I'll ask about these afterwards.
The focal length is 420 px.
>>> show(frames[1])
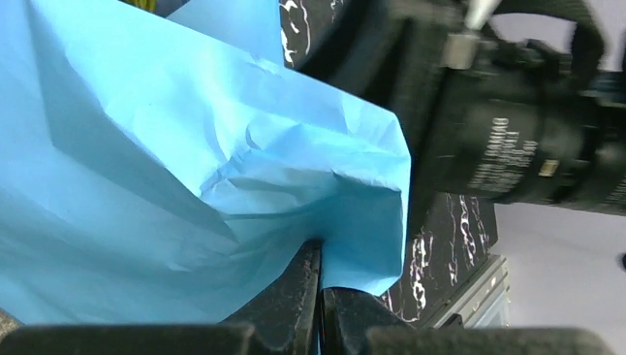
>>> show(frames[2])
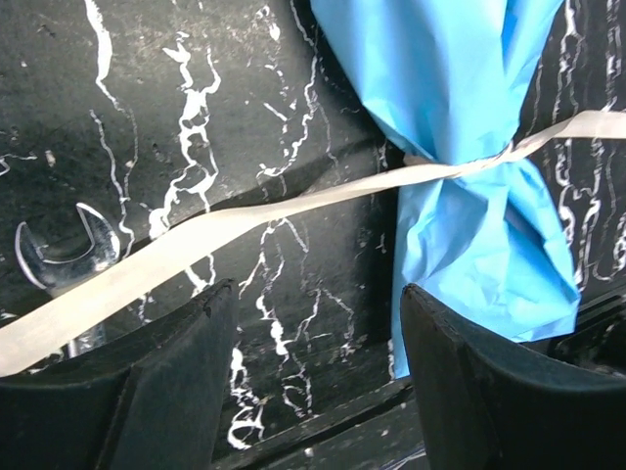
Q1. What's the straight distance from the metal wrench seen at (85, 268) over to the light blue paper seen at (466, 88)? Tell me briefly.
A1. approx 22.9 cm

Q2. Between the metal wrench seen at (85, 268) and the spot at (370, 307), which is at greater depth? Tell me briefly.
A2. The spot at (370, 307) is the more distant one.

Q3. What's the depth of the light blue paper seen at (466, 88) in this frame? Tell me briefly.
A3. Roughly 22.2 cm.

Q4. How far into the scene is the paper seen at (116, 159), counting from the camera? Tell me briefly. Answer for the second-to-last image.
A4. Close to 12.4 cm.

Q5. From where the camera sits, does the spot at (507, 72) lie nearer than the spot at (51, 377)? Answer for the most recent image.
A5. no

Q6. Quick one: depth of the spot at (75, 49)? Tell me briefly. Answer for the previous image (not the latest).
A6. The camera is 11.8 cm from the spot at (75, 49).

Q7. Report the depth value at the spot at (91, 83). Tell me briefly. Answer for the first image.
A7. Roughly 11.8 cm from the viewpoint.

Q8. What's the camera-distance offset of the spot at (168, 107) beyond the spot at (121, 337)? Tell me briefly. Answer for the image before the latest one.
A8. by 8.9 cm

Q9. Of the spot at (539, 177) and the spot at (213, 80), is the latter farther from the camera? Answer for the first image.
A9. no

